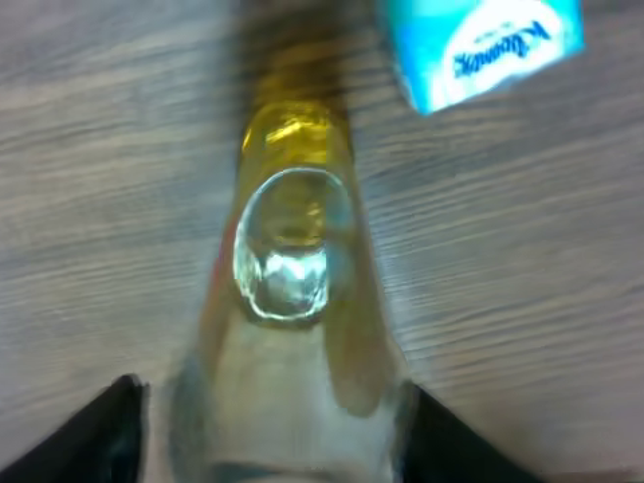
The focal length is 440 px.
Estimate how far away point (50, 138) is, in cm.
18.0
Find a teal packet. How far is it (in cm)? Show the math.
Location: (468, 44)
Opposite edges: (395, 57), (568, 57)
Size in pixels = 568 − 395 = 173 px
Actual size ≈ 5.1 cm
Distance = focal length × actual size ÷ size in pixels = 440 × 5.1 ÷ 173 = 13.0 cm
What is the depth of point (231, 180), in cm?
18.8
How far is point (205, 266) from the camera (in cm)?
21.5
